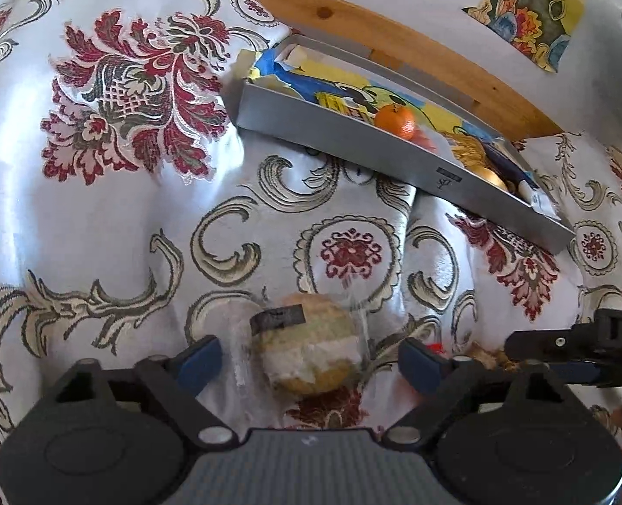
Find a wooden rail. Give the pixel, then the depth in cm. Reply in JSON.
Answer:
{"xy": [416, 45], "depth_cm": 37.0}

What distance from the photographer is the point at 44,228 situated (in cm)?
11.4

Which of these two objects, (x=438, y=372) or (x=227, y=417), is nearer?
(x=438, y=372)

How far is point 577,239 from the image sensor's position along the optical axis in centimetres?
30.6

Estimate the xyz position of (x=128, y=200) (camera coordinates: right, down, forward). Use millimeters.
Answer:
(-98, -29, 151)

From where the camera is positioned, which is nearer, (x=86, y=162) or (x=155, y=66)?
(x=86, y=162)

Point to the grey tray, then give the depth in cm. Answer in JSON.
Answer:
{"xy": [394, 164], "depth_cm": 23.3}

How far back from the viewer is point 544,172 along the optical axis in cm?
34.2

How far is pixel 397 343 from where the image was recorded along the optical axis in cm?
16.4

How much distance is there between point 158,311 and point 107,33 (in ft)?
0.671

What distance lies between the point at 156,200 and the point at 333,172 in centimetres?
13.6

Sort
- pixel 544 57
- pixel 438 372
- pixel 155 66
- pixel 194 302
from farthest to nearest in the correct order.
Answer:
1. pixel 544 57
2. pixel 155 66
3. pixel 194 302
4. pixel 438 372

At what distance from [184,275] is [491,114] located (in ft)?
1.654

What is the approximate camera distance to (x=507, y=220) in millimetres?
253

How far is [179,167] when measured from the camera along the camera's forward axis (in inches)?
7.29

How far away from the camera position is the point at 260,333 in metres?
0.143

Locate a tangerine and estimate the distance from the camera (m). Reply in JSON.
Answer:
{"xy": [395, 121], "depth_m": 0.245}

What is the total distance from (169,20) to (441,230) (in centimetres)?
27.6

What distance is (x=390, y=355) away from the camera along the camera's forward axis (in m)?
0.163

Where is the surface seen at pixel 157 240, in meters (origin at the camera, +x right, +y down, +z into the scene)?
(-0.083, -0.007, 0.160)
